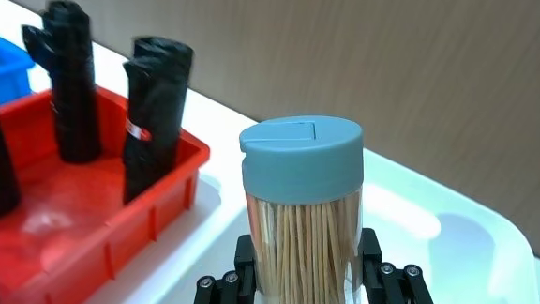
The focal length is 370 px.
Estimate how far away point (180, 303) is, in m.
0.300
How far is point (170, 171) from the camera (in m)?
0.344
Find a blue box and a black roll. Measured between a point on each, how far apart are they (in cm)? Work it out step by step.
Blue box: at (15, 61), depth ≈ 40.2 cm
Black roll: at (159, 68), depth ≈ 28.2 cm
Offset across the image ≈ 20.7 cm
Depth offset = 40.2 - 28.2 = 12.0 cm
Distance = √(offset across the image² + depth offset²) = √(20.7² + 12.0²) = 23.9 cm
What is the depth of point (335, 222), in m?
0.126
